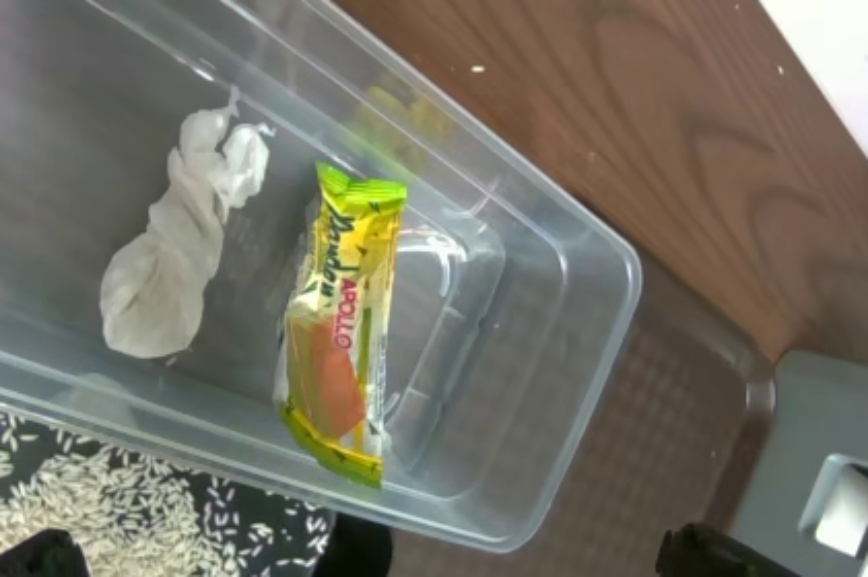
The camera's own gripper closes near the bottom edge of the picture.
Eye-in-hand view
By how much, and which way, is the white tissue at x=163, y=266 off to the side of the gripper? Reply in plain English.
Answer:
About 0.075 metres left.
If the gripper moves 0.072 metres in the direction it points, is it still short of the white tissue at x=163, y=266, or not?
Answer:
Yep.
